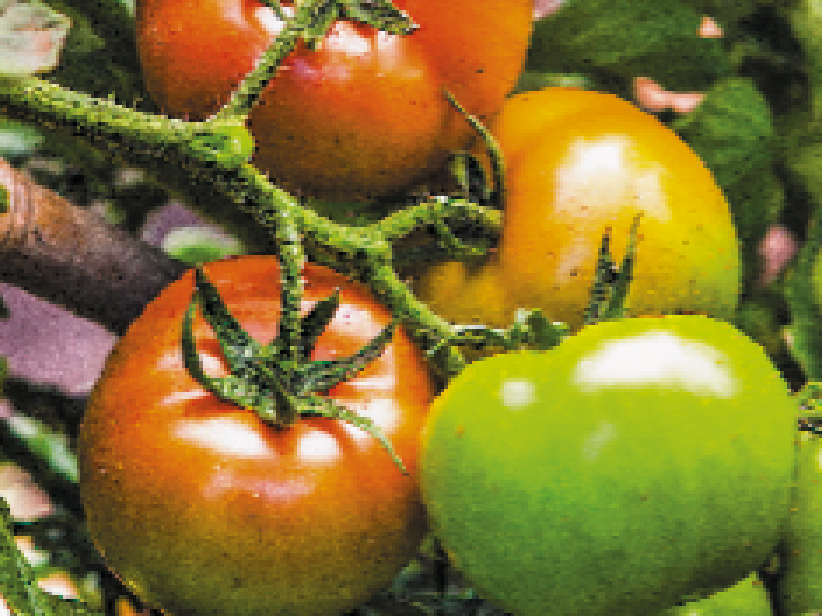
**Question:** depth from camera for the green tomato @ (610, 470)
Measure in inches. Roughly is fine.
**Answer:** Depth: 12 inches.

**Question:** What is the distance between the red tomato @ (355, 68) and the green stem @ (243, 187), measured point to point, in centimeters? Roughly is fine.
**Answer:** Approximately 4 centimeters.

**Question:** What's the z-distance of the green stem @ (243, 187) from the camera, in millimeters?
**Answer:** The green stem @ (243, 187) sits about 313 millimeters away.

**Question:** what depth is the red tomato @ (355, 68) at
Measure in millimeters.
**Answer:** 333 millimeters, roughly.

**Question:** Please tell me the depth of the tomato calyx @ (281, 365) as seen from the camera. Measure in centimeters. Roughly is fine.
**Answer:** Maybe 32 centimeters.

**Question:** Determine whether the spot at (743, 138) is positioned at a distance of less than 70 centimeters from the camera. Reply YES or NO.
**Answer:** YES

